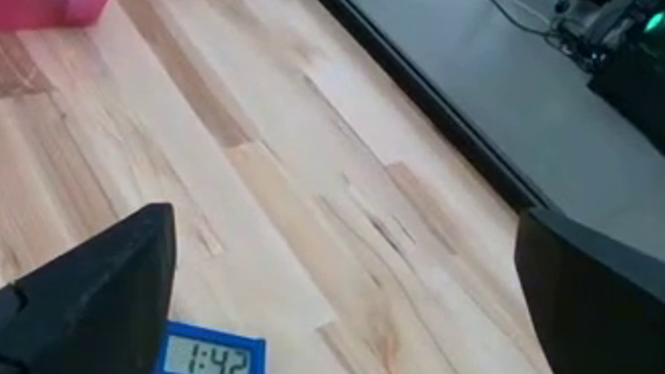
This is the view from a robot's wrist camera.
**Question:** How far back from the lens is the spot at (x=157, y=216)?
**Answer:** Approximately 9.9 centimeters.

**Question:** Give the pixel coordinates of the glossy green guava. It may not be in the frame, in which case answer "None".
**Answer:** None

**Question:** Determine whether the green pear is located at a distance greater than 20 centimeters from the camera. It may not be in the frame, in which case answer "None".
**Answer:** None

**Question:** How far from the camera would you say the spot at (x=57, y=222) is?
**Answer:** 37.8 centimeters or so.

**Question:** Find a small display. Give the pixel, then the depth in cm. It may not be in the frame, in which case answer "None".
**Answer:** (x=209, y=362), 35.0 centimeters

